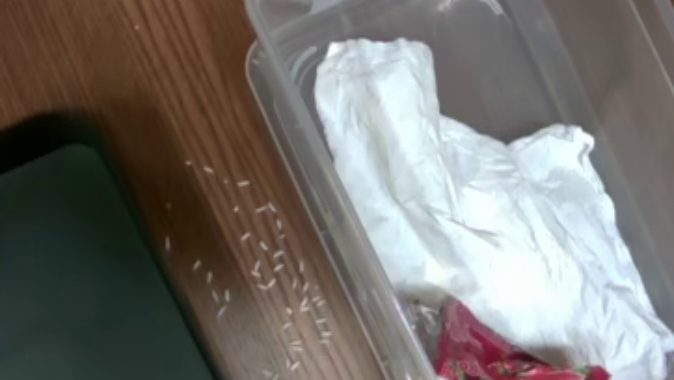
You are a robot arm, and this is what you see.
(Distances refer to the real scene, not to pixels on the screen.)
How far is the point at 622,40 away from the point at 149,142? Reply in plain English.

Around 26.3 cm.

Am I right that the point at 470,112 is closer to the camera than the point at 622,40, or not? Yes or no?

no

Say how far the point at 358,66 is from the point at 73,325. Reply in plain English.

About 21.4 cm.

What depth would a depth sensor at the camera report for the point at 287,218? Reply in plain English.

Looks like 35.7 cm.

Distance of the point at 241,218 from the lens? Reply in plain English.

Its depth is about 35.2 cm.

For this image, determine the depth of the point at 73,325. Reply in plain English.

I'd say 32.9 cm.

